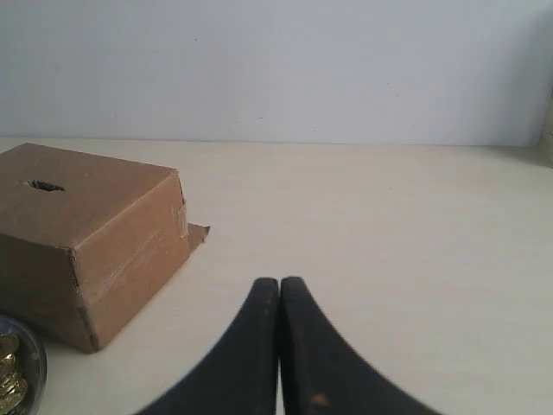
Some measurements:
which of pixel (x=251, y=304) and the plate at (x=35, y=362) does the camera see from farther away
the plate at (x=35, y=362)
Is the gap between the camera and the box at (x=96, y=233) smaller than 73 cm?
yes
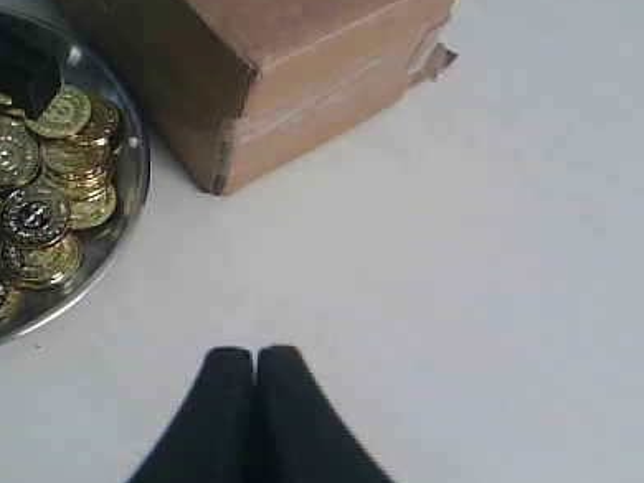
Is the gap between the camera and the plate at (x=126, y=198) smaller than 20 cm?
no
